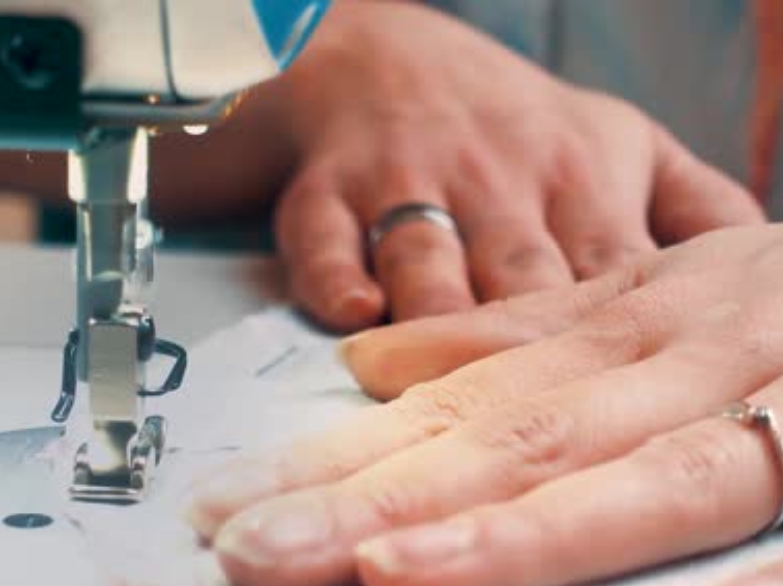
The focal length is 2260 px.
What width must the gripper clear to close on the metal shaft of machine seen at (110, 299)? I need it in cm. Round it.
1 centimeter.
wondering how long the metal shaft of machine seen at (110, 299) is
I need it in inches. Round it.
2 inches.
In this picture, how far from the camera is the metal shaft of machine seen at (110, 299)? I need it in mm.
365 millimeters.
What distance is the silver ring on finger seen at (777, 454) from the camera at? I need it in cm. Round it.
36 centimeters.
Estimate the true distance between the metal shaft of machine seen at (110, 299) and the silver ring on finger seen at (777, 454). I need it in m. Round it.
0.11 meters.
